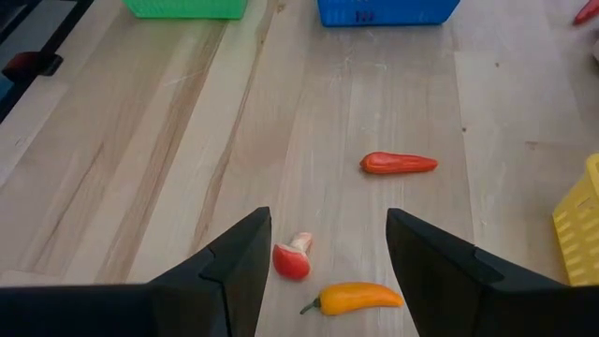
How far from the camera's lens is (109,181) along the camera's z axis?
0.25 m

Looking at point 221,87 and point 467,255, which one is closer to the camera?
point 467,255

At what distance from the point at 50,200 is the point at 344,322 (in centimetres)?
24.5

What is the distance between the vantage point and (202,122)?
0.27 metres

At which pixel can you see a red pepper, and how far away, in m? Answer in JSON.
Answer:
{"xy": [399, 164], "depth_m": 0.226}

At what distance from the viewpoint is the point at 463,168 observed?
23.0cm

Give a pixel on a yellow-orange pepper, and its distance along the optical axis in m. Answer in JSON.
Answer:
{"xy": [356, 299], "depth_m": 0.182}

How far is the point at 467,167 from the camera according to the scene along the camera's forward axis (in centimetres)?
23.1

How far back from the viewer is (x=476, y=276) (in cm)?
6.3

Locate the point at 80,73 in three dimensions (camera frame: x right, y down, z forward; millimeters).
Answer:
(-227, -100, 310)

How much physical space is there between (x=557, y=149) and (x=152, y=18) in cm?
41.2

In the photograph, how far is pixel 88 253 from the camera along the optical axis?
0.22 meters

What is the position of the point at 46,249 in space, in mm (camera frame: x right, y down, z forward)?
(-188, 58, 222)

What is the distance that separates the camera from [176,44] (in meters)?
0.32

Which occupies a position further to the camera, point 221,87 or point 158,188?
point 221,87

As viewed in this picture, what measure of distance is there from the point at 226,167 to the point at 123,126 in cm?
11.1

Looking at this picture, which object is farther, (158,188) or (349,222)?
(158,188)

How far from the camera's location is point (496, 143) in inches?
9.40

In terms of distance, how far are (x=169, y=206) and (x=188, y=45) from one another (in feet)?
0.60
